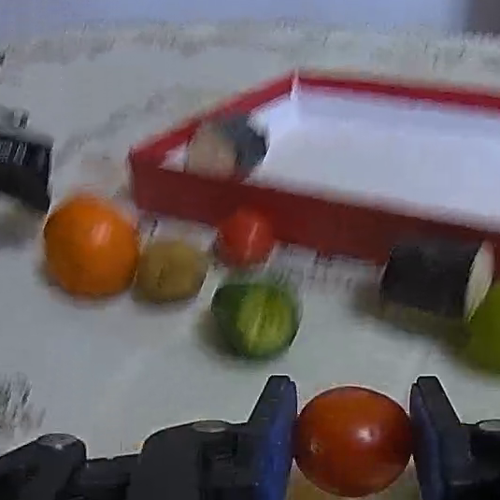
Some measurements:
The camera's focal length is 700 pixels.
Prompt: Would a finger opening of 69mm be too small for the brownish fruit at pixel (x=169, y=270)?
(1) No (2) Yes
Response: 1

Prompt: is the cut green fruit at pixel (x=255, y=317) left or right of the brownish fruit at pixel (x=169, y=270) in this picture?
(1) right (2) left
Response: 1

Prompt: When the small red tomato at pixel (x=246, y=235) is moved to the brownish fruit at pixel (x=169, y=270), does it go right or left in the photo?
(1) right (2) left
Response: 2

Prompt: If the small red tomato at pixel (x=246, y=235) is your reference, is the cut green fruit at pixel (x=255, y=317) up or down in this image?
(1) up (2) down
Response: 2

